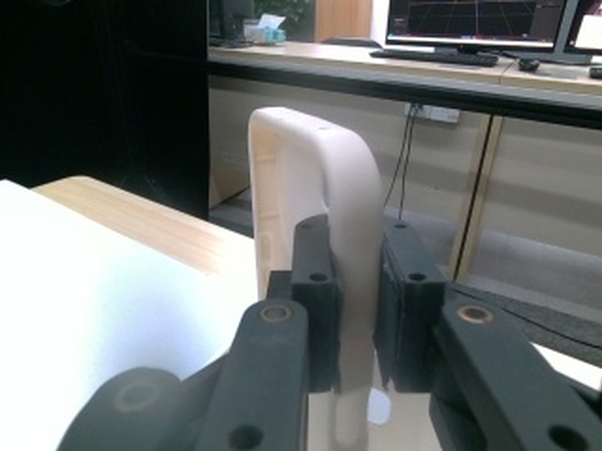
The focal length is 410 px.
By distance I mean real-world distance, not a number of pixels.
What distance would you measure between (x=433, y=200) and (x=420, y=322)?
138.8 centimetres

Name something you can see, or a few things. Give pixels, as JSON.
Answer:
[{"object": "lid", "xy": [320, 177]}]

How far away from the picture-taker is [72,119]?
1.42 metres

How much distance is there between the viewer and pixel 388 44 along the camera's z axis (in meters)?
1.61

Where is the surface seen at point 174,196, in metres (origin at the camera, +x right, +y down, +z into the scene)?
(-0.485, -0.112, 1.581)

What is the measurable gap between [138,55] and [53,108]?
331 mm

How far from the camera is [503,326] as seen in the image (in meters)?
0.07

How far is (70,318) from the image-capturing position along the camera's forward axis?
1.093 feet

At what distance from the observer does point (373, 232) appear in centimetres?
8.9

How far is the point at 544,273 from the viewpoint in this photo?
4.460ft

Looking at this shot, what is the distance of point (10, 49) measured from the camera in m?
1.24

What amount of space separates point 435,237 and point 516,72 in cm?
59.7

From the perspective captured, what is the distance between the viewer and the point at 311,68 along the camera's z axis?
115.5 centimetres

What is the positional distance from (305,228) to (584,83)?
4.041ft

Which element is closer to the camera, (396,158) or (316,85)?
(316,85)

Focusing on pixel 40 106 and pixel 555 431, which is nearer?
pixel 555 431

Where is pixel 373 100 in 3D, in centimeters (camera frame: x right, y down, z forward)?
(24.3, -41.8, 135.6)

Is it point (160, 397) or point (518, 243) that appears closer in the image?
point (160, 397)
